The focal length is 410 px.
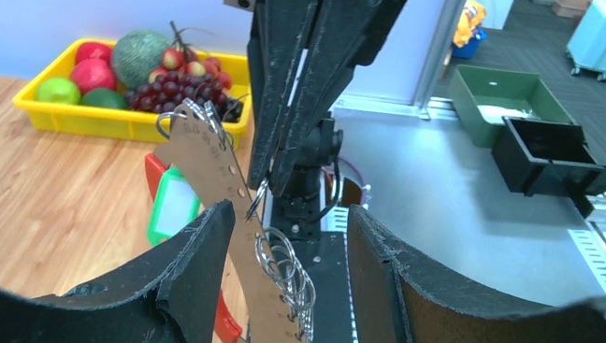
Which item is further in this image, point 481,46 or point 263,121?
point 481,46

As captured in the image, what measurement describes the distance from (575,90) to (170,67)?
3.160 metres

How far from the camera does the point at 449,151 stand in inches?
29.60

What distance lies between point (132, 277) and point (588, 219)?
0.754 m

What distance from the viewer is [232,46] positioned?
806 millimetres

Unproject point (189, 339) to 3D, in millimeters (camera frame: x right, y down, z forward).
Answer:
(-26, 38, 91)

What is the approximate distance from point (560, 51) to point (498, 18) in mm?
605

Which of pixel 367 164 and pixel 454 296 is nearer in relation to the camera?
pixel 454 296

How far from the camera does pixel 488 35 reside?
355.9 centimetres

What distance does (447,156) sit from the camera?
0.741m

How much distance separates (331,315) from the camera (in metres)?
0.473

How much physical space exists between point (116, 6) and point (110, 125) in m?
0.271

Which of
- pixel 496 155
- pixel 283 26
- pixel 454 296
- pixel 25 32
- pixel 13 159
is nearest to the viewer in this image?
pixel 454 296

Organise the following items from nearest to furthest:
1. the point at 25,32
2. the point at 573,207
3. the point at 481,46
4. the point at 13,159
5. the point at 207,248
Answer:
the point at 207,248 → the point at 13,159 → the point at 573,207 → the point at 25,32 → the point at 481,46

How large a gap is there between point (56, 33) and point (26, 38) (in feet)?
0.224

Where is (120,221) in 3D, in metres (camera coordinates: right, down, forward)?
(-0.248, 0.069, 0.540)

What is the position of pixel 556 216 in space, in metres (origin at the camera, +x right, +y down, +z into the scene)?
(0.403, 0.071, 0.653)

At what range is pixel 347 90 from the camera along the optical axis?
2.806 feet

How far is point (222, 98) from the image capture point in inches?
26.53

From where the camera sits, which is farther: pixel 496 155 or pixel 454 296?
pixel 496 155

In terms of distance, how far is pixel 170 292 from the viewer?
0.076 metres

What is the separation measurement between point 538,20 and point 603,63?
1.178m

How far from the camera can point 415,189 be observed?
66.1 centimetres
